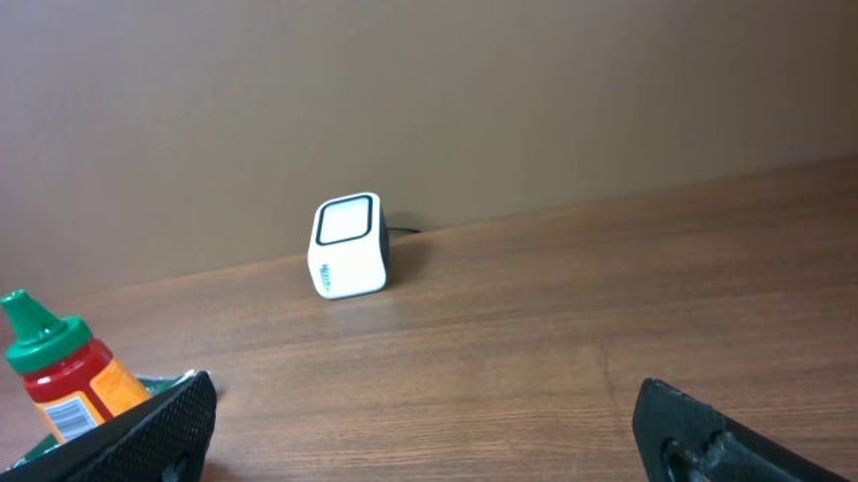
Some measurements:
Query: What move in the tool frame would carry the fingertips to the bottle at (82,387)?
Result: Move 20.8 cm left, 11.9 cm down and 12.7 cm forward.
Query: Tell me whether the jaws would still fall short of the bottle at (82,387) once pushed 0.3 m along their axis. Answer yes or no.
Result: No
